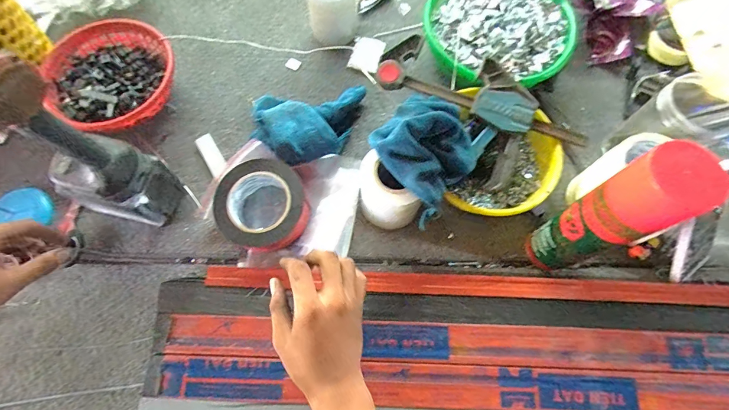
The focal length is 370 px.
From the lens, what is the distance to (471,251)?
0.521 meters

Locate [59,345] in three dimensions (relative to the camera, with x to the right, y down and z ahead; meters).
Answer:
(-0.389, 0.180, 0.466)

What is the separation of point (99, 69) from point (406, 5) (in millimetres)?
507

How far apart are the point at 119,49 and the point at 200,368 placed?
1.519ft

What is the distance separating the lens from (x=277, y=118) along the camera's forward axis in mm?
519

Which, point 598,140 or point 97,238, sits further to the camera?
point 598,140

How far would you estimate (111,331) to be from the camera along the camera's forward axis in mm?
473

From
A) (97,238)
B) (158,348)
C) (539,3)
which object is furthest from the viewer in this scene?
(539,3)

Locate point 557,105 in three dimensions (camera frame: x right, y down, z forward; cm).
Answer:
(32.0, -16.5, 60.6)

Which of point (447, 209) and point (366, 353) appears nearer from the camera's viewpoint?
point (366, 353)

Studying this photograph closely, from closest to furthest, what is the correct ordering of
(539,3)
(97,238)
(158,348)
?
(158,348)
(97,238)
(539,3)

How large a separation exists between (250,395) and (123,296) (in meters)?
0.219

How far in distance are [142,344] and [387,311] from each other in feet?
1.040

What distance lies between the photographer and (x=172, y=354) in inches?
17.84

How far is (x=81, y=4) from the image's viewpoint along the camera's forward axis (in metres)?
0.556

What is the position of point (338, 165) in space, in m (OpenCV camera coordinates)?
(-0.038, -0.058, 0.533)

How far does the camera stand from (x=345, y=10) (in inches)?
23.97

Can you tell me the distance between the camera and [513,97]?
50.6 centimetres

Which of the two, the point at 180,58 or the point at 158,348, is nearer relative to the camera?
the point at 158,348

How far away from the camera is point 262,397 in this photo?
441 mm

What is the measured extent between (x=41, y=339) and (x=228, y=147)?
0.345m

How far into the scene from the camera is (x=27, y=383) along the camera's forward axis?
45.2 centimetres

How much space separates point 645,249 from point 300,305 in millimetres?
473
